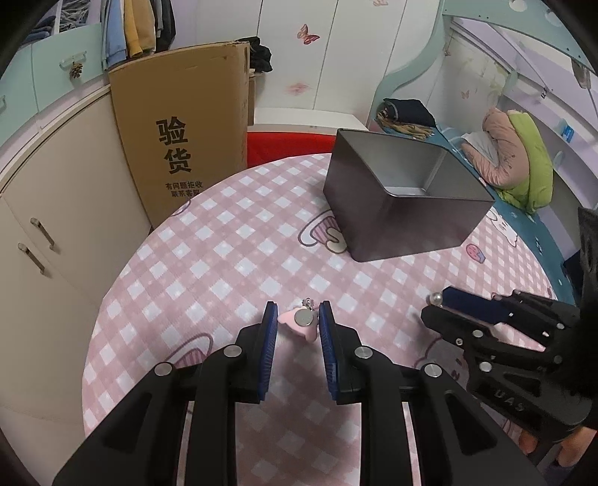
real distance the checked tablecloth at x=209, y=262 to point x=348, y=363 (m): 0.125
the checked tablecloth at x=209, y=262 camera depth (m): 0.163
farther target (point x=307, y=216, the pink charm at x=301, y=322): point x=307, y=216
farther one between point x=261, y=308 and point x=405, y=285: point x=405, y=285
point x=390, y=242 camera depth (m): 0.166
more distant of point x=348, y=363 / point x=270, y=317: point x=270, y=317
